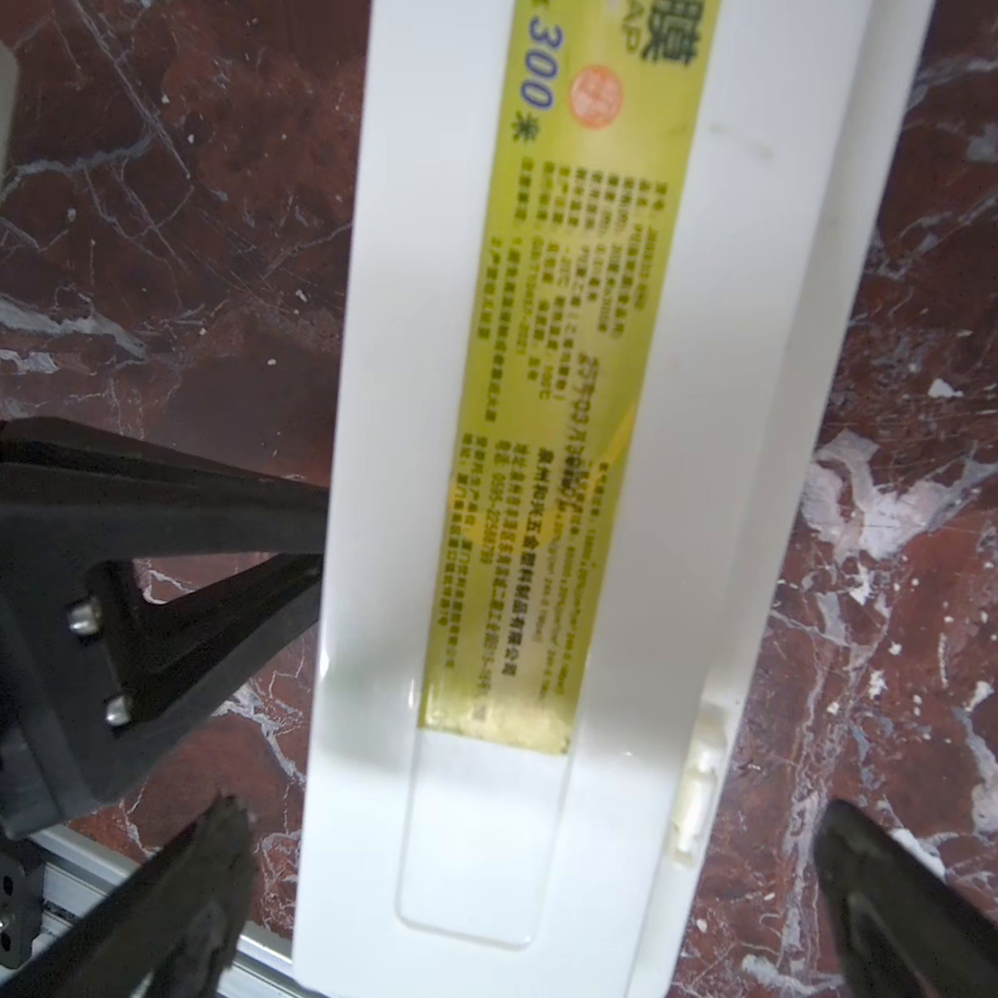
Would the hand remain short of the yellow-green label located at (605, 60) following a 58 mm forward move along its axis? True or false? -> False.
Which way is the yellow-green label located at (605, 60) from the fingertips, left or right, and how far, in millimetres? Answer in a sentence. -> To line the gripper up with the yellow-green label located at (605, 60), it needs to move 10 mm to the right.
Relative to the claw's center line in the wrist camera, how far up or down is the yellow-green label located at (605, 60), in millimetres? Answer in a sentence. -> On the wrist cam picture, the yellow-green label located at (605, 60) is away from where the fingers aim, vertically, by 105 mm up.
